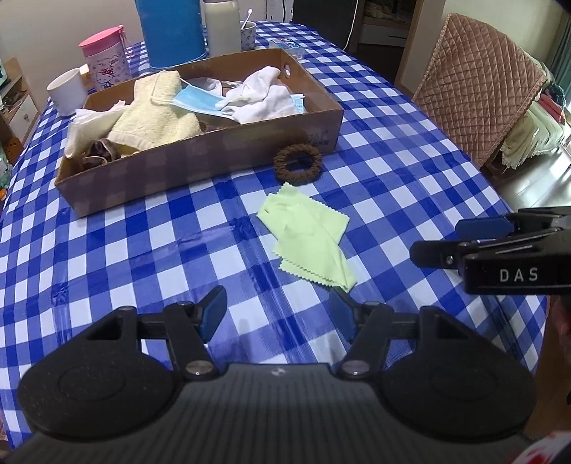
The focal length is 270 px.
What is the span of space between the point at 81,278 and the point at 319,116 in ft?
1.025

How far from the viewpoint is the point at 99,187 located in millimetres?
239

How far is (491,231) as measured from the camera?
0.169m

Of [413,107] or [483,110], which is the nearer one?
[413,107]

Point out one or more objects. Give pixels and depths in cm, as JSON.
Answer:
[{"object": "light green cloth", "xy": [309, 239], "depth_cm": 24.6}, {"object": "tall blue flask", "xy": [171, 32], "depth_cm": 37.2}, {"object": "cream towel", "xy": [153, 114], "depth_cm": 27.6}, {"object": "white bottle", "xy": [221, 25], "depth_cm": 38.8}, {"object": "cardboard box", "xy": [200, 160], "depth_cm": 26.8}, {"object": "brown scrunchie", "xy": [298, 164], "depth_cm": 30.2}]

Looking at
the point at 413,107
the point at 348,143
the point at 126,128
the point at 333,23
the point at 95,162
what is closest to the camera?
the point at 95,162

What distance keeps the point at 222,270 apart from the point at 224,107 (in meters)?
0.204

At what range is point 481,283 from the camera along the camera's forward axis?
3.77 inches

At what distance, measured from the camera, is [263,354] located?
200 mm

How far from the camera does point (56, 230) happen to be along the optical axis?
0.253m

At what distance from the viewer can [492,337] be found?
200 millimetres

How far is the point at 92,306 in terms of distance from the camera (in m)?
0.209

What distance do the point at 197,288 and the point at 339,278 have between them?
4.97 inches

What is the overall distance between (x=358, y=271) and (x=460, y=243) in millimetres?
121

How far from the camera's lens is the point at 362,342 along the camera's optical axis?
0.234 feet

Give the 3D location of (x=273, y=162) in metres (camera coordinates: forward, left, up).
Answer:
(0.286, 0.005, 0.069)

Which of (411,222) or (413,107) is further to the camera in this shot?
(413,107)

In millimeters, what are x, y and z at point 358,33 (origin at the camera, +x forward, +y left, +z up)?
(2269, -887, 2128)
